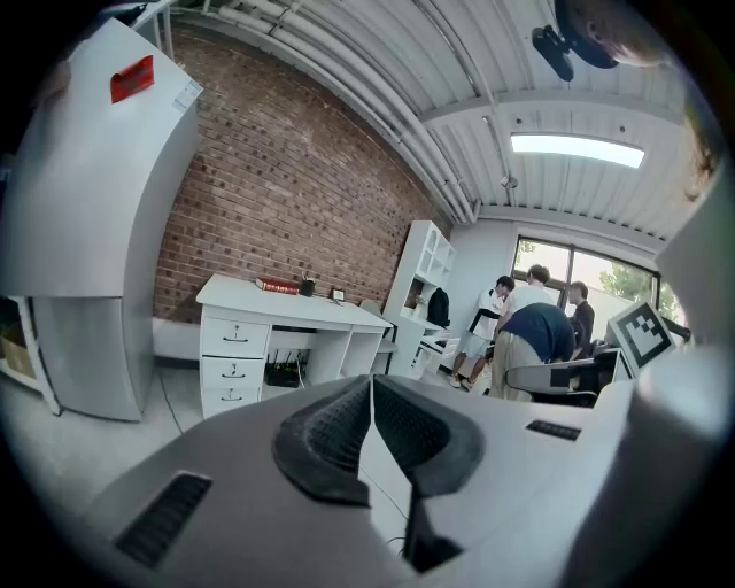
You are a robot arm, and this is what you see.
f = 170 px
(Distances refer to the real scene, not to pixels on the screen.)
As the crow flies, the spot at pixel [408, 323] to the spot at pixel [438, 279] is 0.876 m.
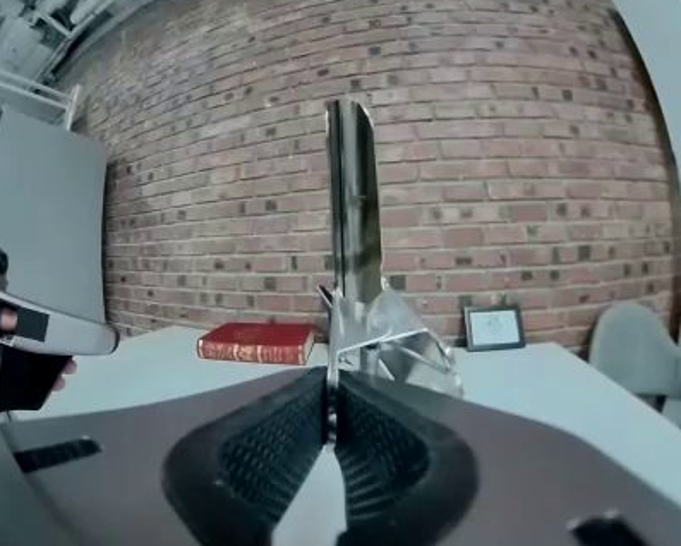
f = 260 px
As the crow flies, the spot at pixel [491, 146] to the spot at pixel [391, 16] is 0.529 m.
